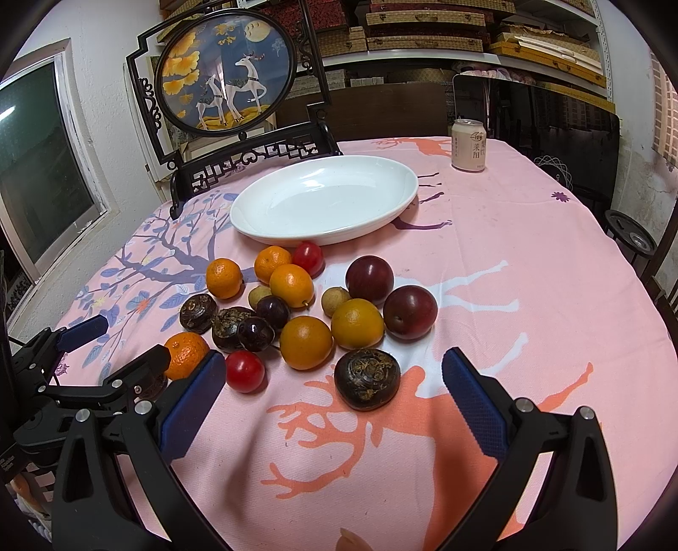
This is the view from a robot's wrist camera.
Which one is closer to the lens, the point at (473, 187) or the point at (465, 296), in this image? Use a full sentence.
In this photo, of the point at (473, 187) and the point at (465, 296), the one closer to the camera is the point at (465, 296).
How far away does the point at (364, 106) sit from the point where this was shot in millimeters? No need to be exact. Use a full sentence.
The estimated depth of the point at (364, 106) from the camera is 1002 mm.
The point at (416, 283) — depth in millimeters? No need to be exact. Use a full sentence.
Along the camera's viewing axis, the point at (416, 283) is 220 mm out.
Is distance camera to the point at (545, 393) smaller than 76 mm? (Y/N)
N
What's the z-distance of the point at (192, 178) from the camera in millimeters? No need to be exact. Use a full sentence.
By my estimate, the point at (192, 178) is 502 mm from the camera.
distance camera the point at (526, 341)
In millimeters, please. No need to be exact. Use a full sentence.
Seen from the camera, the point at (526, 341) lies at a depth of 151 mm.
